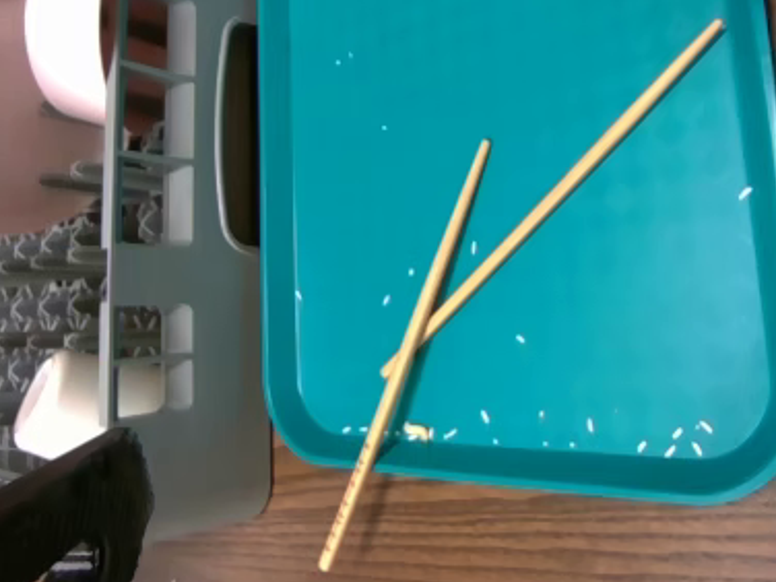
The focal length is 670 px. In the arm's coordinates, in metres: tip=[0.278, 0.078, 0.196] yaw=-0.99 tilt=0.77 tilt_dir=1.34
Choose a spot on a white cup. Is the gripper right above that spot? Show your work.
White cup: pixel (60, 424)
Where the gripper would land: (754, 356)
Gap right in the picture: about -0.334 m
Gap up in the picture: about -0.049 m
Picture right, in the arm's axes = (cos(yaw), sin(yaw)) = (cos(-0.99), sin(-0.99)) = (0.549, -0.836)
Picture up, in the arm's axes = (-sin(yaw), cos(yaw)) = (0.836, 0.549)
Move = gap right * picture right + gap up * picture up = -0.334 * (0.549, -0.836) + (-0.049) * (0.836, 0.549) = (-0.224, 0.252) m
New position = tip + move = (0.278, 0.078) + (-0.224, 0.252) = (0.054, 0.330) m
Length of the move = sqrt((-0.224)^2 + 0.252^2) = 0.337 m
Lined up (within 0.02 m)? 0.337 >= 0.02, so no
